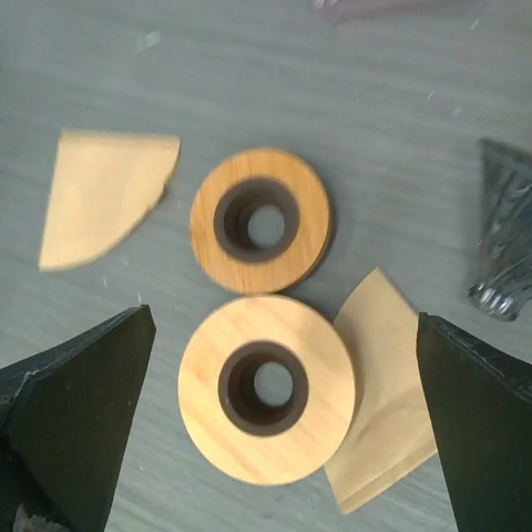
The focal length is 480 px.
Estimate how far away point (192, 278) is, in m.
0.36
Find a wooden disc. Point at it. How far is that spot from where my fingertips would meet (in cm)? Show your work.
Where the fingertips would meet: at (281, 322), depth ≈ 14.9 cm
Wooden disc: at (266, 443), depth ≈ 30.4 cm
Forward = object depth - fingertip depth = 30.4 - 14.9 = 15.5 cm
Right of the fingertips ≈ -1.2 cm
Down from the fingertips ≈ 9.5 cm
Straight-line distance = √(forward² + right² + down²) = √(15.5² + (-1.2)² + 9.5²) = 18.2 cm
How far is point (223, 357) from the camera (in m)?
0.32
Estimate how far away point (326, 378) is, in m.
0.30
